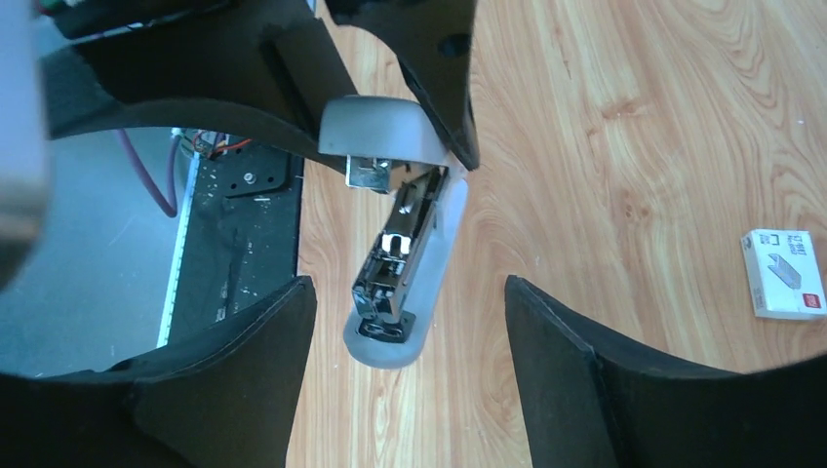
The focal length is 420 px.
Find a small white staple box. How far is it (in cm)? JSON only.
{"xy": [779, 255], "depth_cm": 25.8}
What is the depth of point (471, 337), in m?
0.305
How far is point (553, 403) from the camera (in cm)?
9.1
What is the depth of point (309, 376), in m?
0.326
